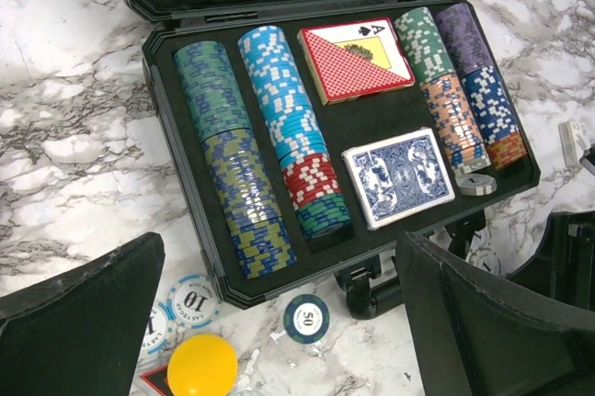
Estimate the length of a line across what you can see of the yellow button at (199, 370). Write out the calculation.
True size ≈ 5.1 cm
Edge pixels: (166, 370), (238, 370)
Size in pixels = 238 − 166 = 72 px
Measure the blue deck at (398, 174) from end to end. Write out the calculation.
True size ≈ 6.6 cm
Edge pixels: (386, 139), (413, 214)
Size in pixels = √((413 − 386)² + (214 − 139)²) = 80 px
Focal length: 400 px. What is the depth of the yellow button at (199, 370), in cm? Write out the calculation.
Distance = focal length × true size ÷ size in pixels = 400 × 5.1 ÷ 72 = 28.3 cm
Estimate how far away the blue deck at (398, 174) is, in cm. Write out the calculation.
Distance = focal length × true size ÷ size in pixels = 400 × 6.6 ÷ 80 = 33.0 cm
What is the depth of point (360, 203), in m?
0.314
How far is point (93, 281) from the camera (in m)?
0.097
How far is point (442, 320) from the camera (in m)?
0.104
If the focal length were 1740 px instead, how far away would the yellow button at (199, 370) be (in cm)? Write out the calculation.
Distance = focal length × true size ÷ size in pixels = 1740 × 5.1 ÷ 72 = 123.2 cm
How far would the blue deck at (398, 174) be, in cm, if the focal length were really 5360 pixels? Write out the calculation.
Distance = focal length × true size ÷ size in pixels = 5360 × 6.6 ÷ 80 = 442.2 cm
